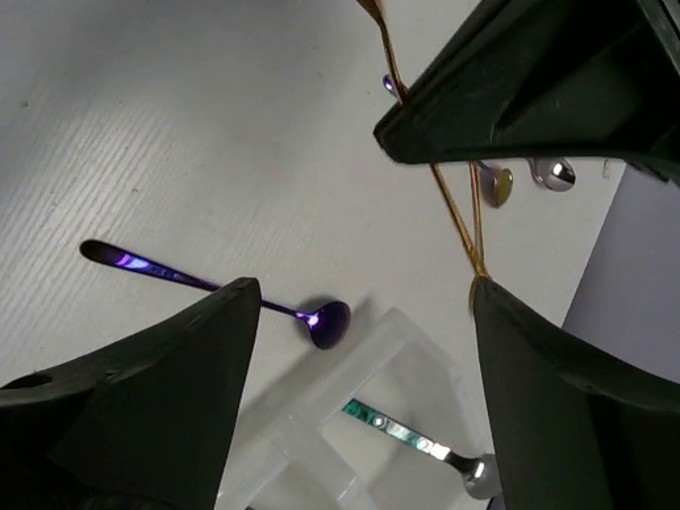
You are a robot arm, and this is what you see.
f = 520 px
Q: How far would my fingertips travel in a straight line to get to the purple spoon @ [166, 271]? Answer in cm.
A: Roughly 20.1 cm.
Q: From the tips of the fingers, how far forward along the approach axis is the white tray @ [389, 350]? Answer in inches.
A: About 3.9 in.
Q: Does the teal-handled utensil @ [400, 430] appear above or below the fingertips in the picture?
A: Below.
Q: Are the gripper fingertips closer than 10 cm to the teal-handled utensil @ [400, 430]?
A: No.
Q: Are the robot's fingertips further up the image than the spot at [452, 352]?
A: Yes.
